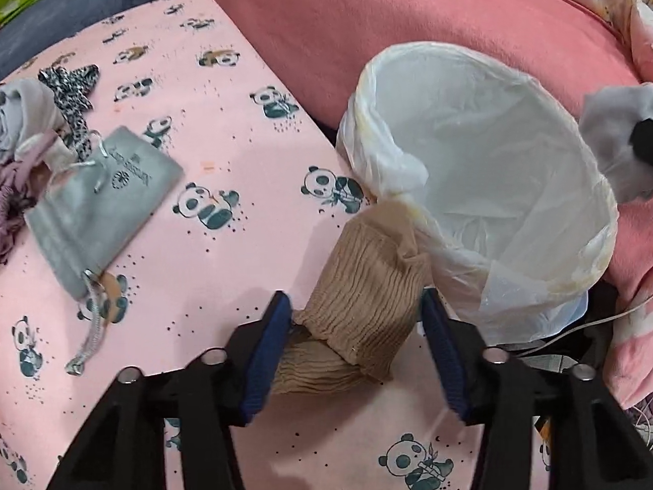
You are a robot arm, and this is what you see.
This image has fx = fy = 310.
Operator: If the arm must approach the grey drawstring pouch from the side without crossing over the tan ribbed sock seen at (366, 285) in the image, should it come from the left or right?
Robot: left
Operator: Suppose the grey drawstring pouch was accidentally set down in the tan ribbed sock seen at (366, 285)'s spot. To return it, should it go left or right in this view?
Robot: left
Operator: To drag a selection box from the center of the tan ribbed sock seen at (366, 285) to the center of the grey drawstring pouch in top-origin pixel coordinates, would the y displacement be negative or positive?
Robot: negative
